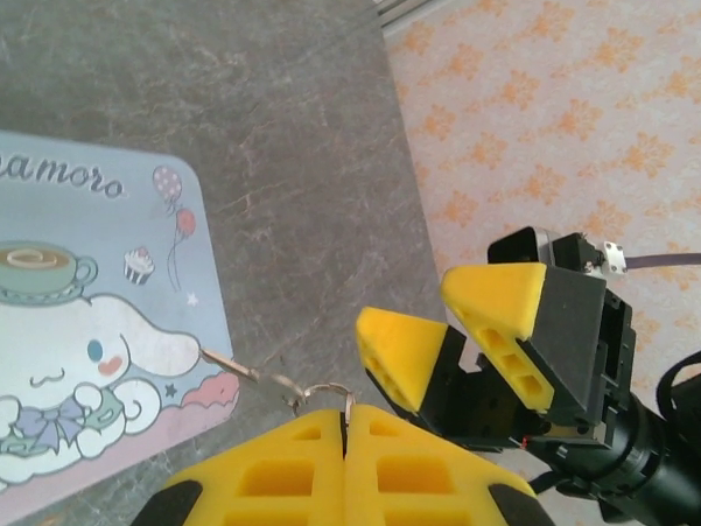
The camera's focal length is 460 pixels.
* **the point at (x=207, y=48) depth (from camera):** 0.364 metres
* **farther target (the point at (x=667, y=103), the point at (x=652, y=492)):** the point at (x=667, y=103)
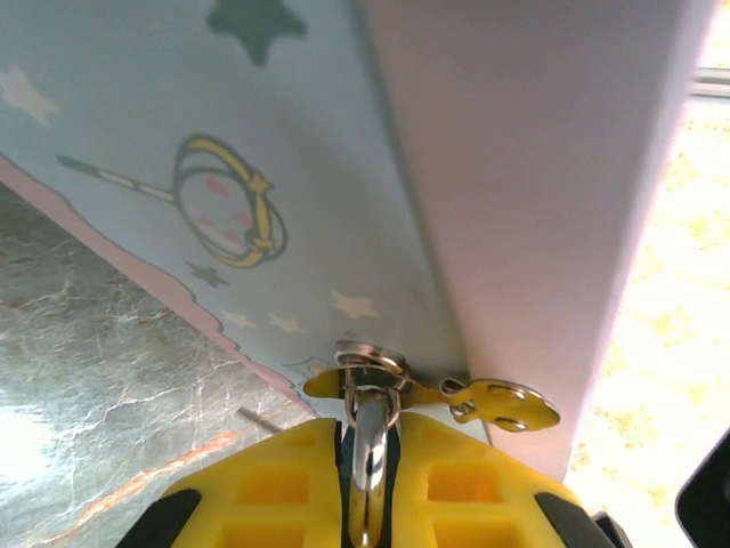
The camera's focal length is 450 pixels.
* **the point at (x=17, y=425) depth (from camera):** 0.102 metres
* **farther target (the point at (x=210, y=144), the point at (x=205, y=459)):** the point at (x=205, y=459)
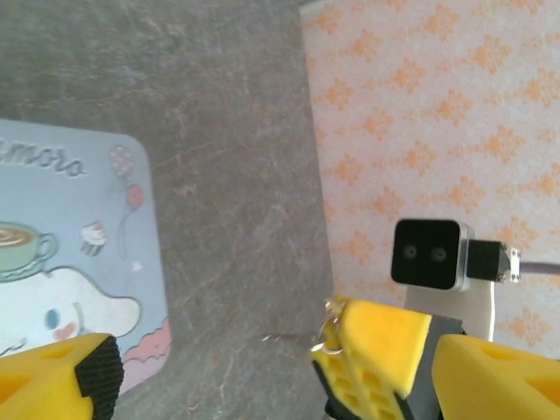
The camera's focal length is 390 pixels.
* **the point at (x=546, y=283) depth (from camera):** 0.589 metres
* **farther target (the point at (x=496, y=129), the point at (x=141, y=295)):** the point at (x=496, y=129)
